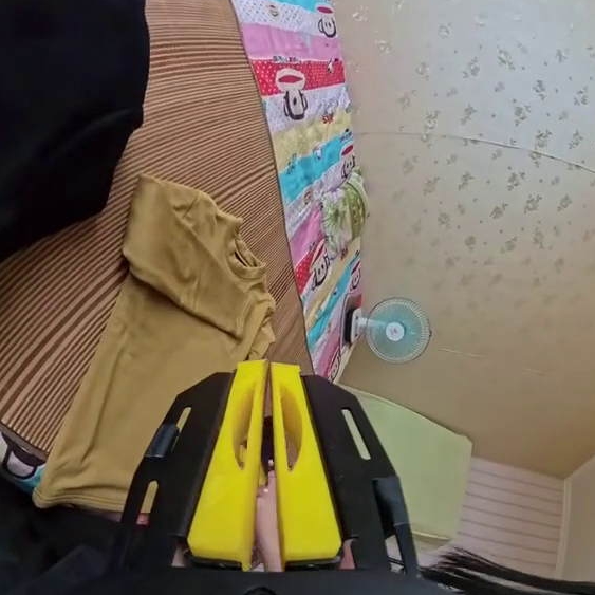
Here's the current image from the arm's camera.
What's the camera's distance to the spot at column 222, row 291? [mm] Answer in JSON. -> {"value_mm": 853}
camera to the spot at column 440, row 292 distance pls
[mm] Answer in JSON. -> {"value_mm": 2134}
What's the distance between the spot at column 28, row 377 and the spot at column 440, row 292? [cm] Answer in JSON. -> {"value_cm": 234.8}
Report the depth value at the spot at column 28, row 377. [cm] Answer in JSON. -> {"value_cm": 35.9}
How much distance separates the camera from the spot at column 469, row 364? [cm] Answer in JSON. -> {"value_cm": 236.7}
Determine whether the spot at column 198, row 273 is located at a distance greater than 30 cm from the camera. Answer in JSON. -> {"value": true}
